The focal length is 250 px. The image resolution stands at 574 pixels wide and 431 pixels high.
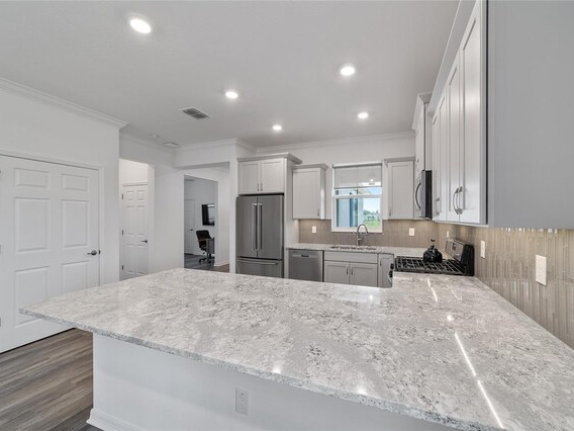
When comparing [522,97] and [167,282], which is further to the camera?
[167,282]

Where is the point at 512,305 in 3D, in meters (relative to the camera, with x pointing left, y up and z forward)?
(-1.28, -0.50, 1.36)

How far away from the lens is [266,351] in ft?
3.05

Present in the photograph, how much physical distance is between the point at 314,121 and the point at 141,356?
10.4 ft

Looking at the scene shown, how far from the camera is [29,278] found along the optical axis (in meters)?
2.95

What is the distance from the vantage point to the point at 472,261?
2.12 metres

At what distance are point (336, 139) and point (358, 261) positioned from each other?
82.5 inches

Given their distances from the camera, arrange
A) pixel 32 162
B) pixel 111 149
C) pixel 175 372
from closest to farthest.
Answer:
pixel 175 372 → pixel 32 162 → pixel 111 149

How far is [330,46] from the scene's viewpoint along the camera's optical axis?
1954 millimetres

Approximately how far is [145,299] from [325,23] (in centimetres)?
213

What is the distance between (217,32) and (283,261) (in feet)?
9.84

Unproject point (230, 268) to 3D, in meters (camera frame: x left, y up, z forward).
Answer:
(0.94, -0.91, 4.43)

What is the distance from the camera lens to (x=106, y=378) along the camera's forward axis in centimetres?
166

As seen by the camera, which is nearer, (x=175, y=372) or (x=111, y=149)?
(x=175, y=372)

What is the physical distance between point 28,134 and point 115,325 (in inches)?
119

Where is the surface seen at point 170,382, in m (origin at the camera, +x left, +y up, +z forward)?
(0.63, -0.91, 1.43)

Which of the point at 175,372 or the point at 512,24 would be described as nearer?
the point at 512,24

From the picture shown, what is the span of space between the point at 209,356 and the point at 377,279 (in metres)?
3.07

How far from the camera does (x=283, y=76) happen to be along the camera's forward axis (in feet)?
7.89

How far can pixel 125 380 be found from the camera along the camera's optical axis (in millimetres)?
1578

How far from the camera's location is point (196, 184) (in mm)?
9224

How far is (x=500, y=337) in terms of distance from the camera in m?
1.00

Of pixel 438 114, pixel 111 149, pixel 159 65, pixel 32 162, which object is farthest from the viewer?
pixel 111 149
